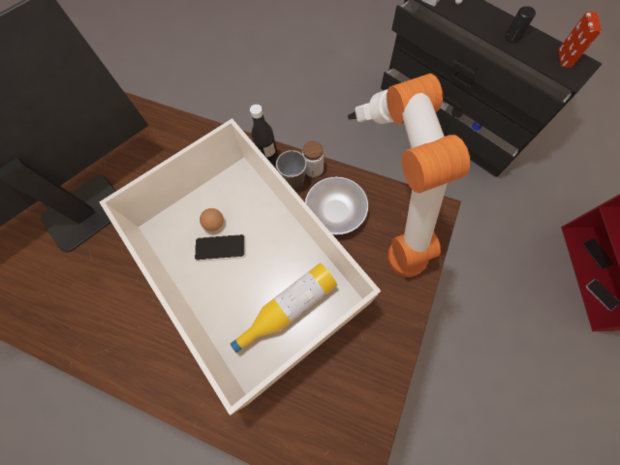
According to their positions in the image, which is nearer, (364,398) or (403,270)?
(364,398)

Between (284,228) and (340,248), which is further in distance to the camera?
(284,228)

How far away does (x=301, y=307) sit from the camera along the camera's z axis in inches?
33.66

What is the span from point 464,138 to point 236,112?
139.8 cm

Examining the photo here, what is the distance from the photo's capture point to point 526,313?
1.74 meters

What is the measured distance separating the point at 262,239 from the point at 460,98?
1.41m

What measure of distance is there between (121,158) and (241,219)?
18.15 inches

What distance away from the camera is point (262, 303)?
924 millimetres

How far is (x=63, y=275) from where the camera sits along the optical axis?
0.97m

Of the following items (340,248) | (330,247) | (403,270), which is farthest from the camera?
(403,270)

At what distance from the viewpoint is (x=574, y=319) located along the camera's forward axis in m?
1.72

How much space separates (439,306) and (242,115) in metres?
1.65

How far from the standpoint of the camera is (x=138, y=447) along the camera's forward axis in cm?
159.4

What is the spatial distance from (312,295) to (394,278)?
24.1 centimetres

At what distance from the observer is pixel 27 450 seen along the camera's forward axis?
1.60 m

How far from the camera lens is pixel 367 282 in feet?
2.51

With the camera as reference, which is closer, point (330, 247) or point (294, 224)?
point (330, 247)

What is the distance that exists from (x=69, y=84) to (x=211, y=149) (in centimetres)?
34.0

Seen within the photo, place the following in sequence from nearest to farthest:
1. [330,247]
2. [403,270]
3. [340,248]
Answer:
[340,248], [330,247], [403,270]

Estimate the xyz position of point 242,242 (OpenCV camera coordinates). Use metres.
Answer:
(-0.192, 0.029, 0.978)

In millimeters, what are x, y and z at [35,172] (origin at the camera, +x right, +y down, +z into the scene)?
(-650, -141, 814)

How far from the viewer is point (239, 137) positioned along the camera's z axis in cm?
94.9

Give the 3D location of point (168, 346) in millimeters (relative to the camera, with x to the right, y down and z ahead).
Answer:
(-370, 297, 897)
